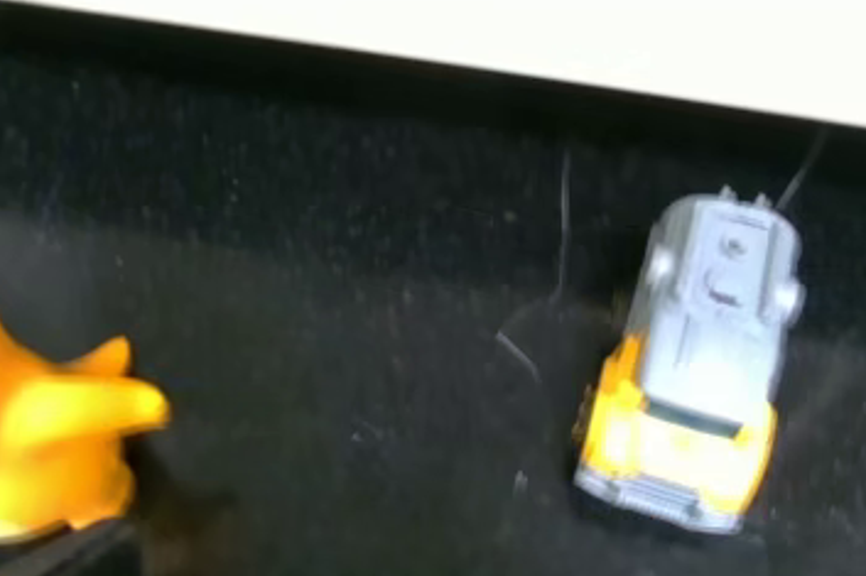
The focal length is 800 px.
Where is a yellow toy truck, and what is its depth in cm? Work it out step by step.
Position in the image: (680, 422)
Endpoints: (650, 513), (753, 202)
Apparent size = sqrt((753 - 650)^2 + (513 - 202)^2) = 328 px
Physical size ≈ 11.0 cm
Depth = focal length * physical size / apparent size = 800 * 11.0 / 328 = 26.8 cm
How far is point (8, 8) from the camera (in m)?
0.405
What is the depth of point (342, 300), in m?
0.330
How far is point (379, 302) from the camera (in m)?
0.330
